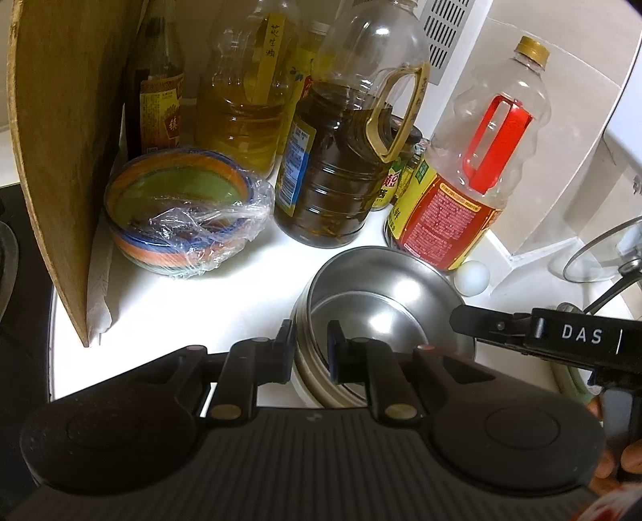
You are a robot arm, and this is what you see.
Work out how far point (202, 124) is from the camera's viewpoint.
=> About 308 mm
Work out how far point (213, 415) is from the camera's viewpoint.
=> About 58 mm
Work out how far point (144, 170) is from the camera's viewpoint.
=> About 253 mm
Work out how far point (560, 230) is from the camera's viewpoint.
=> About 367 mm
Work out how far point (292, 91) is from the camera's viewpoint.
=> About 312 mm
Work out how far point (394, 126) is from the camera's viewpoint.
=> About 323 mm
